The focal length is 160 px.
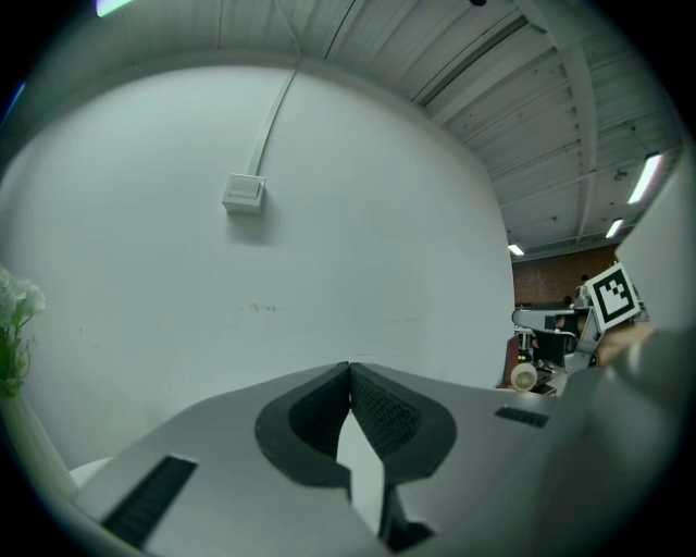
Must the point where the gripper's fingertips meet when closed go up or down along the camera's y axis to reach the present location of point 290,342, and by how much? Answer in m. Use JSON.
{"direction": "down", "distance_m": 0.095}

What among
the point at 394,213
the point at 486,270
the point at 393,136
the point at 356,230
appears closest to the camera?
the point at 356,230

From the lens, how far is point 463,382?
24.78 inches

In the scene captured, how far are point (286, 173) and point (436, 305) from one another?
0.670 m

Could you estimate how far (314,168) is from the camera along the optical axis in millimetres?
436

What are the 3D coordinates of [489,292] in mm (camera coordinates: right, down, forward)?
(852, 74, 803)

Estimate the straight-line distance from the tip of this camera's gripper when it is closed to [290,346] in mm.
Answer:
310

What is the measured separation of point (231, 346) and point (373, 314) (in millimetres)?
372

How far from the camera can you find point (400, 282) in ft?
1.689

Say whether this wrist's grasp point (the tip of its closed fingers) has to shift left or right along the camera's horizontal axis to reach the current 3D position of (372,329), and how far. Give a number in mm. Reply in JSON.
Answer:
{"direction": "right", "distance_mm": 63}

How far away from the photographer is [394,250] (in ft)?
1.697

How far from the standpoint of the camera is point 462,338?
638mm

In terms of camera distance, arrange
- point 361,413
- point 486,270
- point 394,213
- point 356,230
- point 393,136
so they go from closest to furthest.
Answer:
1. point 361,413
2. point 356,230
3. point 394,213
4. point 393,136
5. point 486,270

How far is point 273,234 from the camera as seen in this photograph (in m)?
0.375

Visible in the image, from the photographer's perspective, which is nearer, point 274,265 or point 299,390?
point 299,390

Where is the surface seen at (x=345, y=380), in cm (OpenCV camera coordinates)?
(-0.2, 6.6, 9.8)

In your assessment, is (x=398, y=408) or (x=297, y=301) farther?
(x=297, y=301)

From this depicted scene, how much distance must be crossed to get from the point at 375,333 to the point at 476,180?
141.4 cm

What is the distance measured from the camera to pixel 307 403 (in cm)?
6.5

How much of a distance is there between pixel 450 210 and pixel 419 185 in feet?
0.744

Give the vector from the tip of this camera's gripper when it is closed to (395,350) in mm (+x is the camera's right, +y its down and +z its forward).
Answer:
(141, 169, 369)

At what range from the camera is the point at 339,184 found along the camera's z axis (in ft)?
1.522

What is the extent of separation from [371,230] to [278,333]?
0.387 m

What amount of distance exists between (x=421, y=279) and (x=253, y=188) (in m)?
0.573

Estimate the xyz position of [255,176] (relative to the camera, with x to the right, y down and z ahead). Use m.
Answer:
(-0.223, -0.248, 0.327)

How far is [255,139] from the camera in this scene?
1.201 ft

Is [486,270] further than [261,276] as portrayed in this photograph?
Yes
